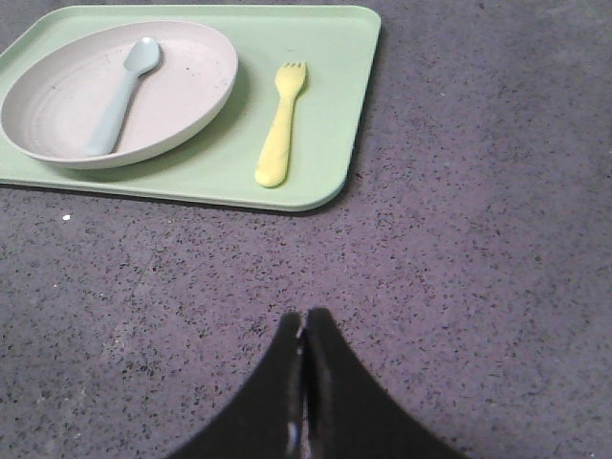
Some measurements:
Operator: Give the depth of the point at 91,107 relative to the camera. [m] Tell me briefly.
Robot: Close to 0.417 m.
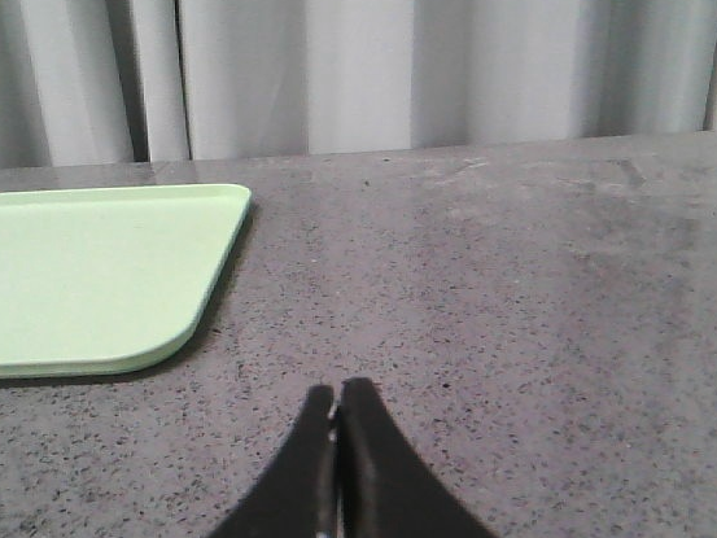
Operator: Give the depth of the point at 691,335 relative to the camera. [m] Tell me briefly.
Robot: Close to 0.313 m.
